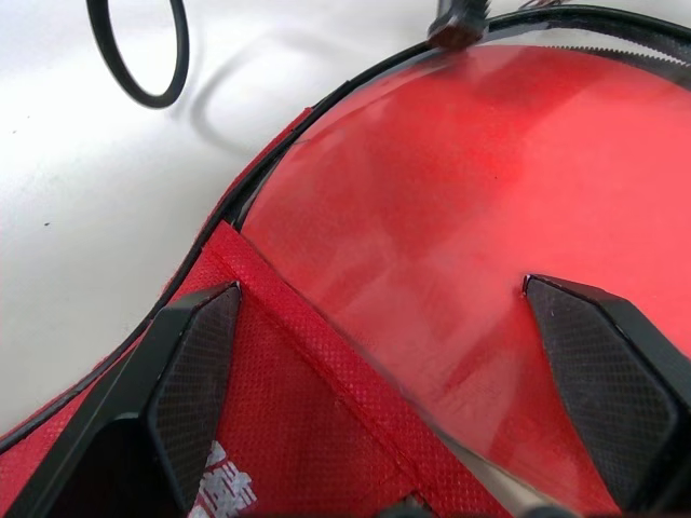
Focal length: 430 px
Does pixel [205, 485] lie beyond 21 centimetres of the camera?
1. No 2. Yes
1. No
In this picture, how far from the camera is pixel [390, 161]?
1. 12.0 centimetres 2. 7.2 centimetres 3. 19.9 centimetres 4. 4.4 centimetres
1. 12.0 centimetres
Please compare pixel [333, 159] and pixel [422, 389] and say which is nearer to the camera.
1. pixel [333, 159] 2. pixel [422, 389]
2. pixel [422, 389]
